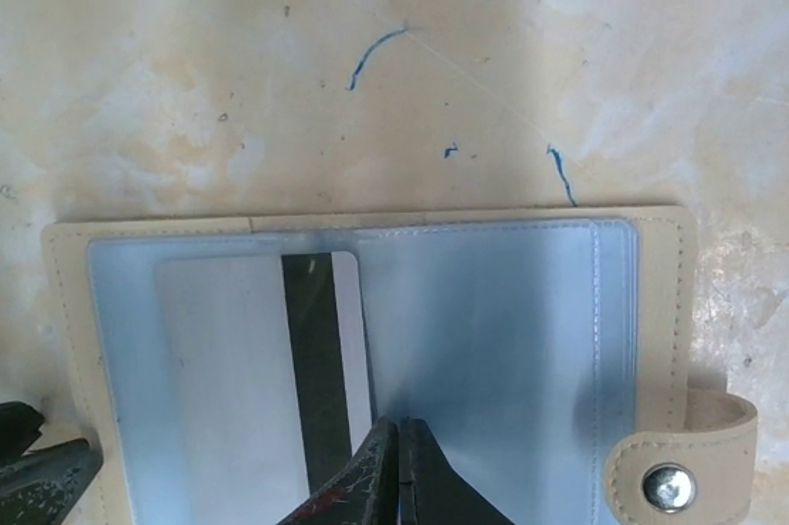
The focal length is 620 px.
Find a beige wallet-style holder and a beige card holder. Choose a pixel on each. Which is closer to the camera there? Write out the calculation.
Beige wallet-style holder: pixel (165, 284), depth ~ 16.2 cm
Beige card holder: pixel (696, 426), depth ~ 14.0 cm
Compare the depths: 14.0 < 16.2
Answer: beige card holder
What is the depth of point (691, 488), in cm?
12.8
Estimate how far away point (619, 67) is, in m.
0.129
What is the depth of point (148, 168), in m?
0.156
